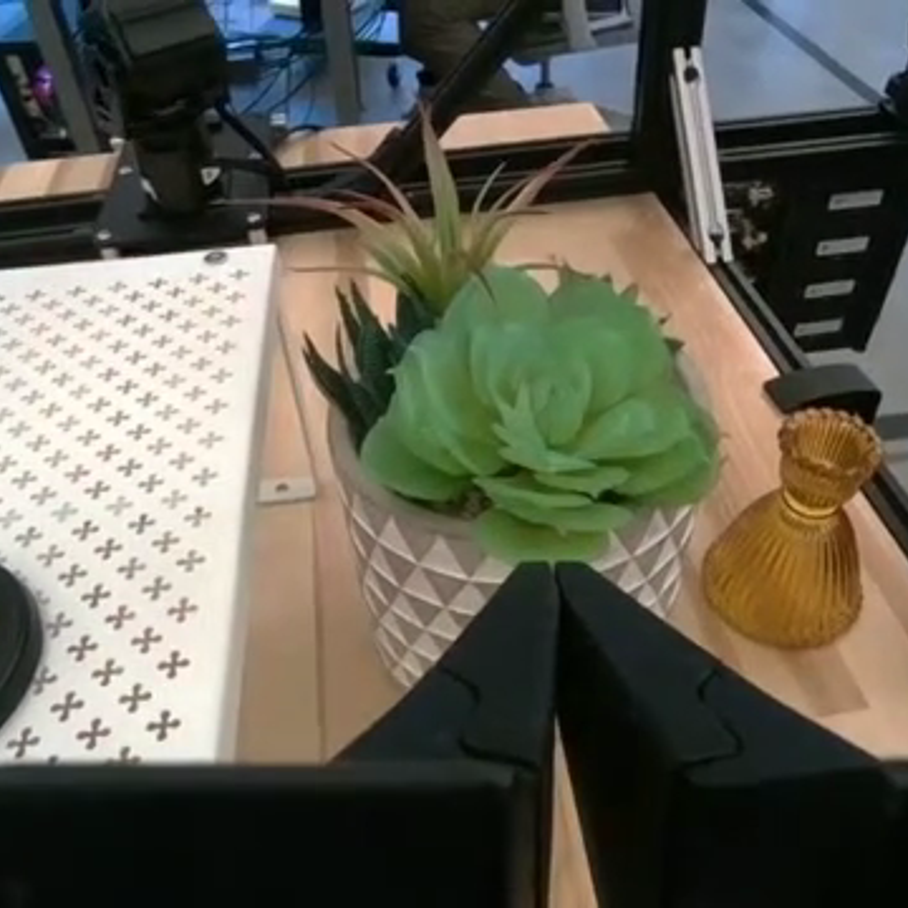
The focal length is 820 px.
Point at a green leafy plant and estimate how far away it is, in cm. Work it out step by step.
Pixel: (546, 432)
Edge pixels: (422, 333), (689, 501)
Span in the image = sqrt((689 - 422)^2 + (501 - 333)^2) = 315 px
Actual span ≈ 10.0 cm
Distance from the camera = focal length * actual span / span in the image = 820 * 10.0 / 315 = 26.0 cm
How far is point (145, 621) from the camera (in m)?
0.218
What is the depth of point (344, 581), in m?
0.409
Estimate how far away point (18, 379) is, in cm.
29.8
